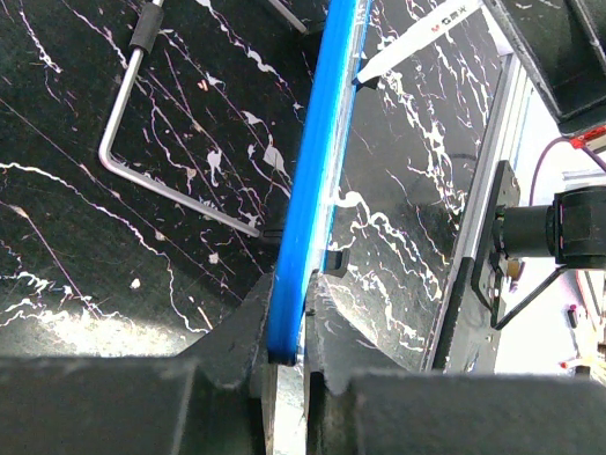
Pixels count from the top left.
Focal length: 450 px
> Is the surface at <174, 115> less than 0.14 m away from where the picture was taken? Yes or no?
no
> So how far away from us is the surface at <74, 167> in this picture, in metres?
approx. 0.200 m
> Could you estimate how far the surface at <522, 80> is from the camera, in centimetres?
approx. 69.5 cm
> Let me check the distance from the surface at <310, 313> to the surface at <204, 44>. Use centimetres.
approx. 19.8 cm
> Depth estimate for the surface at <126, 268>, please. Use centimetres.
approx. 21.6 cm
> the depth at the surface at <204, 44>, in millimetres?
approx. 256 mm
